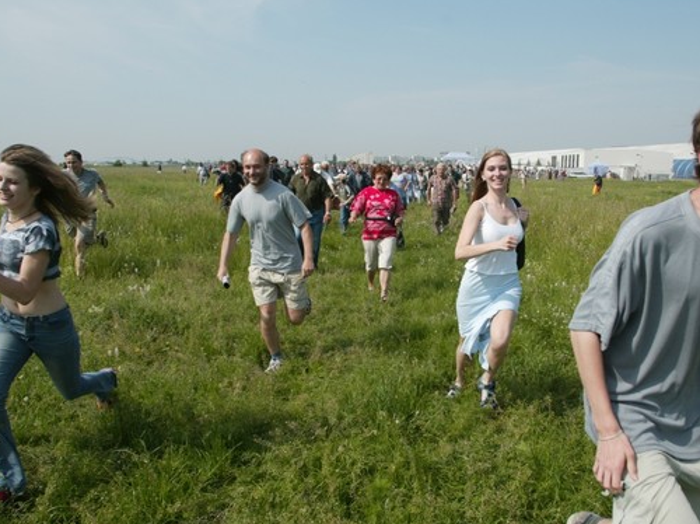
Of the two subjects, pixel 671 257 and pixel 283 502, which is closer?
pixel 671 257

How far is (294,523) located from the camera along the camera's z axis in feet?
9.53

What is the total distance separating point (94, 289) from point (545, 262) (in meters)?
7.00

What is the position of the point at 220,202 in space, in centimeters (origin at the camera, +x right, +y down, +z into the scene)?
(-367, -169, 1540)

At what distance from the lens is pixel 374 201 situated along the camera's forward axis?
815 centimetres

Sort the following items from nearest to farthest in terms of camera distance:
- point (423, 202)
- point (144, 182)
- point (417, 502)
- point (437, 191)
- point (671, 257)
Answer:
point (671, 257) < point (417, 502) < point (437, 191) < point (423, 202) < point (144, 182)

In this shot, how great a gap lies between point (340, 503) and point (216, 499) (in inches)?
29.3

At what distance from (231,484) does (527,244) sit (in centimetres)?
839

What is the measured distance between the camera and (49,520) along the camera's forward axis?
118 inches

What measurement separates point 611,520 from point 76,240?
814 cm

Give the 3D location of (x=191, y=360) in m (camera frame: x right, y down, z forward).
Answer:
(-1.54, 0.96, 5.25)

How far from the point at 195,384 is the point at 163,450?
42.7 inches

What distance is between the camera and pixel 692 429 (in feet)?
6.63

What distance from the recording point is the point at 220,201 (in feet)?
51.0

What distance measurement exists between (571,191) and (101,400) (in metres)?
34.1

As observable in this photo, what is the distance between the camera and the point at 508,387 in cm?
441

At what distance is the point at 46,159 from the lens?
3.32 m

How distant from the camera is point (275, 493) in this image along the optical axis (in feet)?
10.4

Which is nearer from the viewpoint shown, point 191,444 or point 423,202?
point 191,444

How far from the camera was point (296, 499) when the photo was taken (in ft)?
10.1

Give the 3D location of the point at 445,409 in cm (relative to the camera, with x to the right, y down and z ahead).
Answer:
(75, 115, 410)

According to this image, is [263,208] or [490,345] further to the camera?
[263,208]

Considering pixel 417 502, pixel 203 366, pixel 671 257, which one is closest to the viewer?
pixel 671 257
